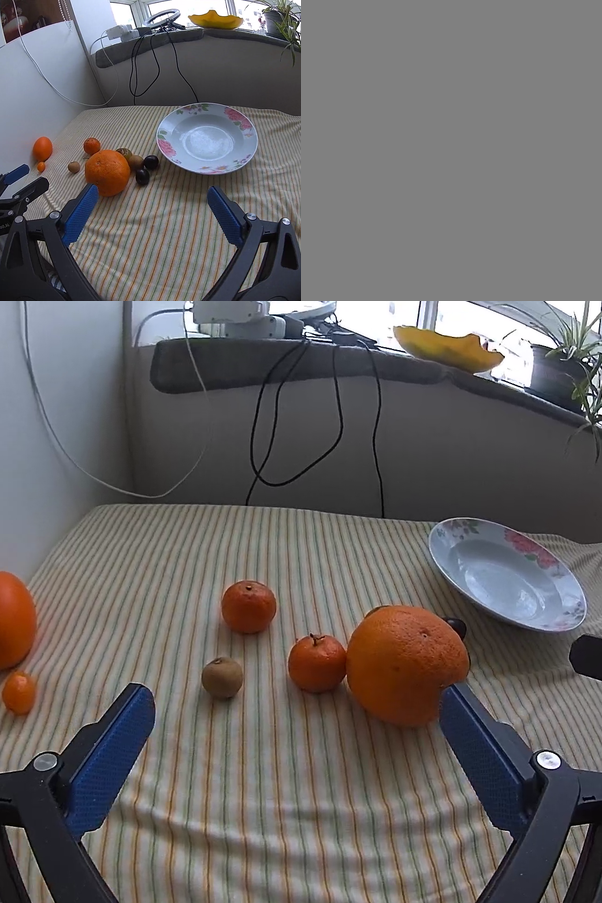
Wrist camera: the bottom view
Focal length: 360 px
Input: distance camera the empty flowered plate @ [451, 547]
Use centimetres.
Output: 33.5 centimetres.
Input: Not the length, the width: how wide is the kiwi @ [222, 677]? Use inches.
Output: 1.0 inches.
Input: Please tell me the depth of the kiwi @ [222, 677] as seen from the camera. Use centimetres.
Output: 20.0 centimetres.
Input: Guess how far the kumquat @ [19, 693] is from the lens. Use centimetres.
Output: 16.7 centimetres.
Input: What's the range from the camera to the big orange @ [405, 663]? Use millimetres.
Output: 175 millimetres.
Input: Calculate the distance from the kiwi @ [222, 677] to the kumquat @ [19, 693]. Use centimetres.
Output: 13.7 centimetres.
